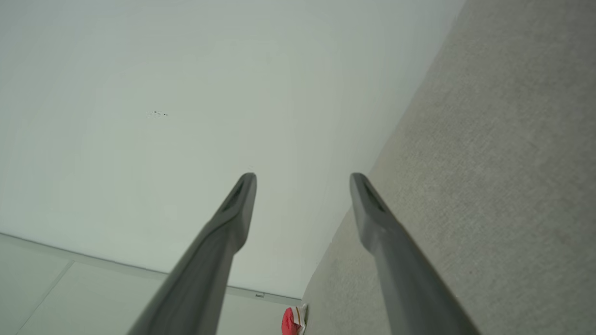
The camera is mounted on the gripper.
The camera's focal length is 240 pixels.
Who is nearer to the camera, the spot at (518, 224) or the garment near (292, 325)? the spot at (518, 224)
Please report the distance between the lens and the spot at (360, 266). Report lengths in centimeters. 36.1 centimeters
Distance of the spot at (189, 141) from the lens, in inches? 25.6 inches
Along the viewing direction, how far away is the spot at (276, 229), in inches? 32.4 inches
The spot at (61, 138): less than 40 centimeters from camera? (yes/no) no
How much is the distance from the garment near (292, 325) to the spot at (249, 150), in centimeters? 45.1 centimeters
